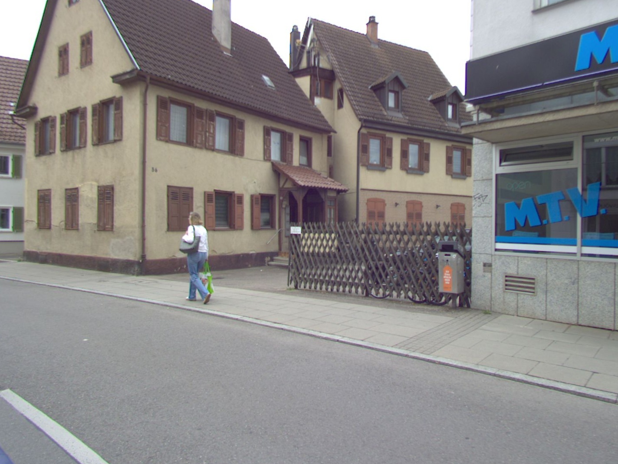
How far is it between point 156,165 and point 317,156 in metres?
8.43

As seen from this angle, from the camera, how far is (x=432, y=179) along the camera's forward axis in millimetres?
21630

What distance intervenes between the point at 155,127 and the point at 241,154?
139 inches

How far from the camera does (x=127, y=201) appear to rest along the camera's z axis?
1319 centimetres

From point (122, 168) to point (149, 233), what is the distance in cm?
213

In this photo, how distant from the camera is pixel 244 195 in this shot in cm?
1634

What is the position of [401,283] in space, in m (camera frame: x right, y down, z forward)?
(1.82, 0.99, 8.53)

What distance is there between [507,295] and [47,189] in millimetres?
16293

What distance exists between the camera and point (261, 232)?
1706cm

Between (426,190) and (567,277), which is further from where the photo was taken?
(426,190)

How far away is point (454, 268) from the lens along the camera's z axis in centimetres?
718

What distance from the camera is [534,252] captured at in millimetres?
6616

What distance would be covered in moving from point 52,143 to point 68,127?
3.55 feet

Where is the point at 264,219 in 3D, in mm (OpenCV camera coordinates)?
(-1803, -494, 17547)

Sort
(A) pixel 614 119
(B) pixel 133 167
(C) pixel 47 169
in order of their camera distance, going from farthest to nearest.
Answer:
(C) pixel 47 169 → (B) pixel 133 167 → (A) pixel 614 119

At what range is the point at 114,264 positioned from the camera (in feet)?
44.7

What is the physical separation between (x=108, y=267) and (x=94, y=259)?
887mm

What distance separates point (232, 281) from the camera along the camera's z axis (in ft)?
40.9

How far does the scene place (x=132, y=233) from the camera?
1297 centimetres

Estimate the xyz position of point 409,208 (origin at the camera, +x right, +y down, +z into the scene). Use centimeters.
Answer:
(485, -111, 2084)

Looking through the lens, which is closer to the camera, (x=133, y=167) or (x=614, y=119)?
(x=614, y=119)

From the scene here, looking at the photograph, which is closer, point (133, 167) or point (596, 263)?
point (596, 263)

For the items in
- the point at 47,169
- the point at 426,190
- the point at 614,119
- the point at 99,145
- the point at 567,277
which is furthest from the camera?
the point at 426,190
